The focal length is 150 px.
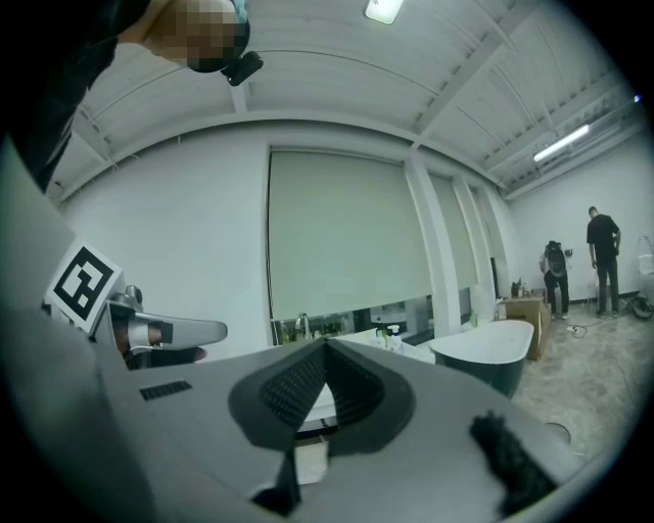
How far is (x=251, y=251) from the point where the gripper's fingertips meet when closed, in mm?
959

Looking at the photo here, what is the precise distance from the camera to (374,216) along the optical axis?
1.39 m

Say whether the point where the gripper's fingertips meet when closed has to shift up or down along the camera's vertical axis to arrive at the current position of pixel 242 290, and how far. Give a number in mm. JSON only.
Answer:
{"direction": "down", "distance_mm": 121}

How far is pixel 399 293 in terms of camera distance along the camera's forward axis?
1.30 meters

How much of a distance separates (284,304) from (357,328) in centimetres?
71.5

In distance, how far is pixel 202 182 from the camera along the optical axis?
2.967 ft

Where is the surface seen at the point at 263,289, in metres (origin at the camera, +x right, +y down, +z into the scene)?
(-0.430, 0.173, 0.918)

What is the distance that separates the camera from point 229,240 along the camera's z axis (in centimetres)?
89.2

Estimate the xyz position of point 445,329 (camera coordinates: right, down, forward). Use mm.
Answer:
(1140, 673, 1261)

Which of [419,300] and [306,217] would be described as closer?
[306,217]

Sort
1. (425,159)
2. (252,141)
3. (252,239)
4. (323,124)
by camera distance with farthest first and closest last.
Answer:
(425,159)
(323,124)
(252,141)
(252,239)

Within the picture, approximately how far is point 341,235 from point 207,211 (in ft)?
3.41

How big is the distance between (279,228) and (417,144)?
189.0 centimetres

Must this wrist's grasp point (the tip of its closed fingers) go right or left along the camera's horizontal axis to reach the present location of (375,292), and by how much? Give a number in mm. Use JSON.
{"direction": "right", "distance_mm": 379}

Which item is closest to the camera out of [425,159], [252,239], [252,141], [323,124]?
[252,239]

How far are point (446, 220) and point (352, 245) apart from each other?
143.4 cm

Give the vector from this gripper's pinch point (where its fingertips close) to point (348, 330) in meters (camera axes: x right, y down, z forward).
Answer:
(0.181, 0.612, 1.314)

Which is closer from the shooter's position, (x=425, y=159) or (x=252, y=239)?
(x=252, y=239)

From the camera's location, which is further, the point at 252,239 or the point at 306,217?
the point at 306,217

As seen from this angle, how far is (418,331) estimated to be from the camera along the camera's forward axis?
164.8 centimetres

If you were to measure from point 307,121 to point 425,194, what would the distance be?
147.1cm

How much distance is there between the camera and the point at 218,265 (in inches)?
33.41

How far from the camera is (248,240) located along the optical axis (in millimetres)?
925

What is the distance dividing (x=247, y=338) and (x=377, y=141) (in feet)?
7.03

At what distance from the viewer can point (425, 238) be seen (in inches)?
58.54

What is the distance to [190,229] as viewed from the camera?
2.735 feet

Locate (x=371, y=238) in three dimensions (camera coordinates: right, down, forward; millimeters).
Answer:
(358, -212, 1331)
